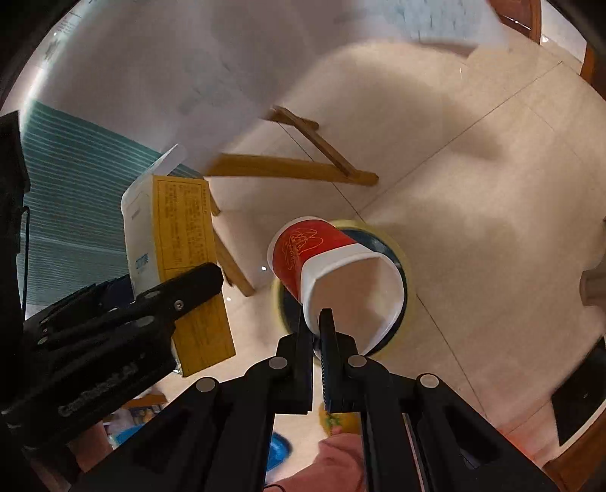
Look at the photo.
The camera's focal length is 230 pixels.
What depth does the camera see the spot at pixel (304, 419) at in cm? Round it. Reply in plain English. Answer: The camera is 59cm from the spot at pixel (304, 419).
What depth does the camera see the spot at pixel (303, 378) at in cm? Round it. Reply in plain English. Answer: The camera is 8cm from the spot at pixel (303, 378).
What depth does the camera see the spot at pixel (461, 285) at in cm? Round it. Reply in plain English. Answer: The camera is 49cm from the spot at pixel (461, 285).
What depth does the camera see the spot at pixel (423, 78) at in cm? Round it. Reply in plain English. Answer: The camera is 60cm from the spot at pixel (423, 78).
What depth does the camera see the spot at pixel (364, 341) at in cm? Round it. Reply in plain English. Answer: The camera is 14cm from the spot at pixel (364, 341).
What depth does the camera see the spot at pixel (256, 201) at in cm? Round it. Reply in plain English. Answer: The camera is 83cm from the spot at pixel (256, 201).
